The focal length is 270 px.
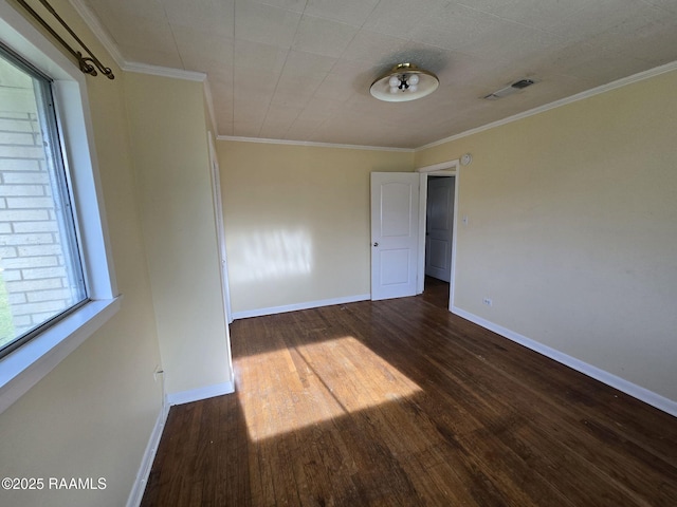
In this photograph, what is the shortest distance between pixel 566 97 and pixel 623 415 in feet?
7.96

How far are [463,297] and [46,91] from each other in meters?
3.92

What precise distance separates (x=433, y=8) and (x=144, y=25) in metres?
1.40

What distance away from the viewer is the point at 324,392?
2145mm

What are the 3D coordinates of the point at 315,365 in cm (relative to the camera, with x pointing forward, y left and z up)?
(251, 21, -103)

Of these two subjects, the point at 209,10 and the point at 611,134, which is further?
the point at 611,134

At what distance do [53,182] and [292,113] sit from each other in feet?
6.34

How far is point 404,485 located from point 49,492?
1427 millimetres

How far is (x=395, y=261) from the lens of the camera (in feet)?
14.0

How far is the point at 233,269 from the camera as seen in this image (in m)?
3.54

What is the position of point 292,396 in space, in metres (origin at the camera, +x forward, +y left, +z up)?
(2.10, 0.35, -1.10)

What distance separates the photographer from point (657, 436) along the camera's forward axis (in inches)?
65.9

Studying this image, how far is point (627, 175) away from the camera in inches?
78.4

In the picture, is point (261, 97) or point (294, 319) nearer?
point (261, 97)

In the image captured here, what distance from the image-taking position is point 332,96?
2217mm

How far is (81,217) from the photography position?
121 cm

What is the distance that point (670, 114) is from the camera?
1780mm

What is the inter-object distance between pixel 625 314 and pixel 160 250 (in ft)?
11.2

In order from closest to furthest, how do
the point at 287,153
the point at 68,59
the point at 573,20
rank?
the point at 68,59 < the point at 573,20 < the point at 287,153

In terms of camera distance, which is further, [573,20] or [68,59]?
[573,20]

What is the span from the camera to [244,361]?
2.61 metres

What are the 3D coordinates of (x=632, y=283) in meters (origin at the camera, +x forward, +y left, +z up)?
(2.02, -2.16, -0.22)

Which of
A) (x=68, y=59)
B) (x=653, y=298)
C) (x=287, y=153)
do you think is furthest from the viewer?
(x=287, y=153)
